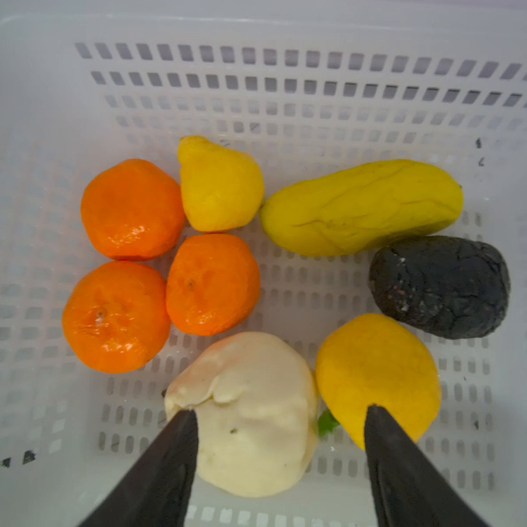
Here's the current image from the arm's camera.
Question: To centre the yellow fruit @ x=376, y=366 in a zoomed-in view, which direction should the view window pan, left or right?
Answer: Right

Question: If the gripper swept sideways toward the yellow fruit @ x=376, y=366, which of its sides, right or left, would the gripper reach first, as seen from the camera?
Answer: Left

